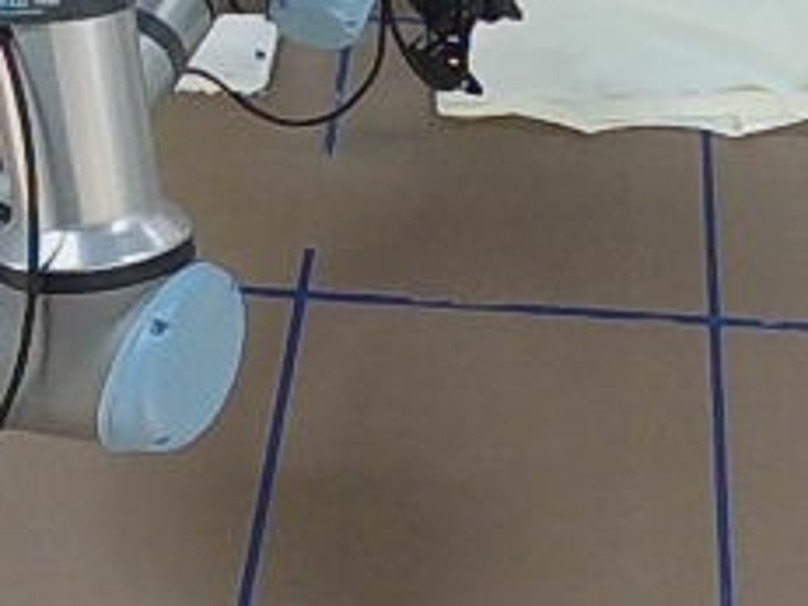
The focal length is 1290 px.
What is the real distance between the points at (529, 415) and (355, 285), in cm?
22.2
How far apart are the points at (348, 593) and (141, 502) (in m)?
0.201
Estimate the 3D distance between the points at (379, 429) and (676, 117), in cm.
49.1
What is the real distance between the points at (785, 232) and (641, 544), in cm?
38.8
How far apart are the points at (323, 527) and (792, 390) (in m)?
0.445
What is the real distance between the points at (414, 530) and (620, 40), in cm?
64.6
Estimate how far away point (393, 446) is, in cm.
115.6
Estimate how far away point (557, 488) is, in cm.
113.2
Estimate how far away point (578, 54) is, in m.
1.446
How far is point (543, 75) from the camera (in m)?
1.424
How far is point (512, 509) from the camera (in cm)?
111.8
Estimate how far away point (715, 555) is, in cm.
109.6
